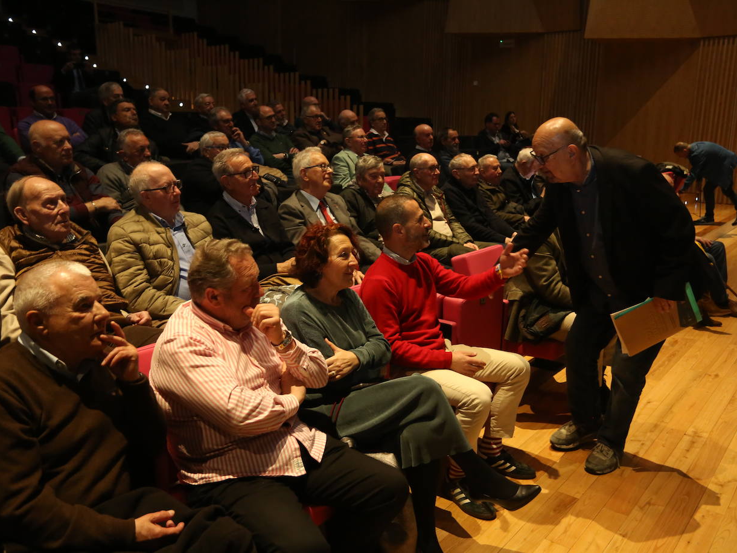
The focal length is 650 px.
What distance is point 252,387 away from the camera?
1.72 metres

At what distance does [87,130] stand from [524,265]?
3.76 metres

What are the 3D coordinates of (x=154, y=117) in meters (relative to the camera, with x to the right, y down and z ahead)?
(-1.75, -1.31, 5.32)

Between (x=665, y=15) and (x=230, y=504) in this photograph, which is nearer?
(x=230, y=504)

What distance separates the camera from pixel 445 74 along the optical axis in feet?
36.9

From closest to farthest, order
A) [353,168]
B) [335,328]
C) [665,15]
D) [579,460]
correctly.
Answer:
[335,328] → [579,460] → [353,168] → [665,15]

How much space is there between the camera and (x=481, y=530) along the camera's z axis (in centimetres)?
220

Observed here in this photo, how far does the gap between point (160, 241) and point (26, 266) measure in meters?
0.52

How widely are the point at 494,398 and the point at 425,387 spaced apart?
60 cm

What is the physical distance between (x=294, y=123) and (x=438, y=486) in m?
5.17

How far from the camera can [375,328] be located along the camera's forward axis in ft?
7.16

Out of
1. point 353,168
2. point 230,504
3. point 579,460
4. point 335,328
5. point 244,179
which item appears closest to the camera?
point 230,504

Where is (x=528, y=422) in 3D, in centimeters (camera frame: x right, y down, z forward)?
(73, 67, 295)

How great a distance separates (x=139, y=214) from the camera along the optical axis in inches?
107

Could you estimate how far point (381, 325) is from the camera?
228 cm

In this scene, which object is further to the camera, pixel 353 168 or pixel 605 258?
pixel 353 168

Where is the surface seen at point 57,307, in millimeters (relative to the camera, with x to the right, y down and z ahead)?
(-698, 70, 1456)

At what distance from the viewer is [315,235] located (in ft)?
6.84

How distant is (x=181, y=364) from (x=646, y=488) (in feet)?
6.00

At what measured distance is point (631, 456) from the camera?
105 inches

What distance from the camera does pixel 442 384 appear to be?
224 centimetres

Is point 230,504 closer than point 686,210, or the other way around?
point 230,504

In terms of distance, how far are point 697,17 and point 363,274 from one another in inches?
319
